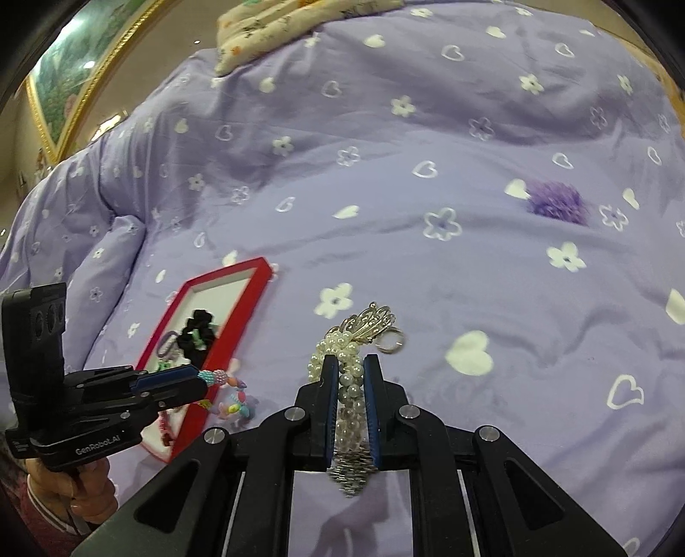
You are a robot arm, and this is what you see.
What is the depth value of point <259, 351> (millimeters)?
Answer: 266 millimeters
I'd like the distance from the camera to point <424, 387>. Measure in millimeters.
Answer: 179 millimeters
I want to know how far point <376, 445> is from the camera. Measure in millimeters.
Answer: 69 millimeters
